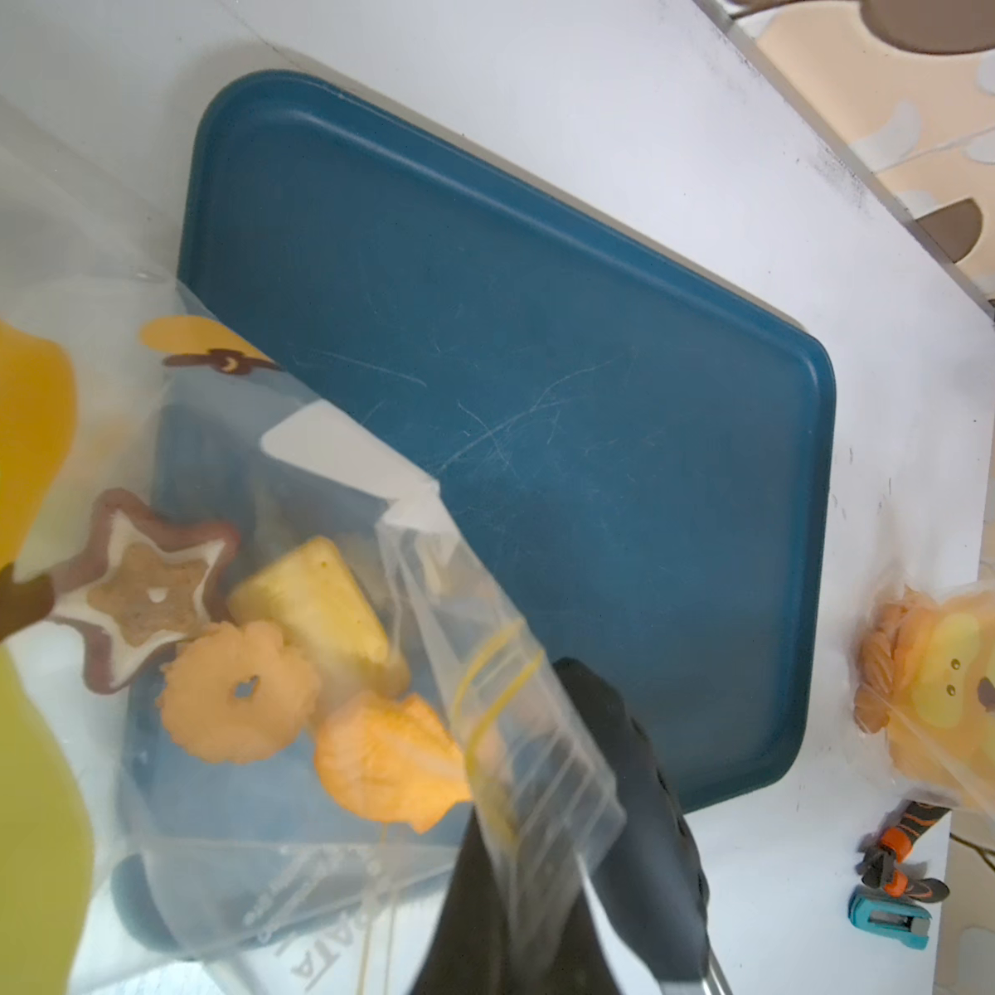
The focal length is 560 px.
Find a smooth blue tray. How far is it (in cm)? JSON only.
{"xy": [586, 344], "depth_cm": 25.8}
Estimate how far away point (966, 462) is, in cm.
54.5
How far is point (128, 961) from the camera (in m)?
0.160
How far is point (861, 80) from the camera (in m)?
0.369
